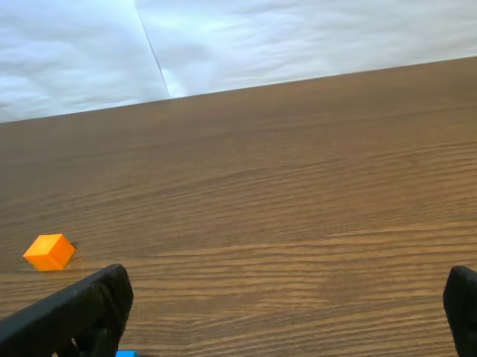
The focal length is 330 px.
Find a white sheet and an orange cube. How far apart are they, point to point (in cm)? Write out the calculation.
White sheet: pixel (64, 60), depth ≈ 58.4 cm
Orange cube: pixel (48, 254), depth ≈ 31.5 cm
Difference in the image plane ≈ 33.6 cm
Depth difference = 58.4 - 31.5 = 26.9 cm
Distance = sqrt(difference in the image plane^2 + depth difference^2) = sqrt(33.6^2 + 26.9^2) = 43.0 cm
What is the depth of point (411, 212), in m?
0.327
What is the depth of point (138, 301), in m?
0.286
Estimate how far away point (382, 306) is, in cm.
25.5
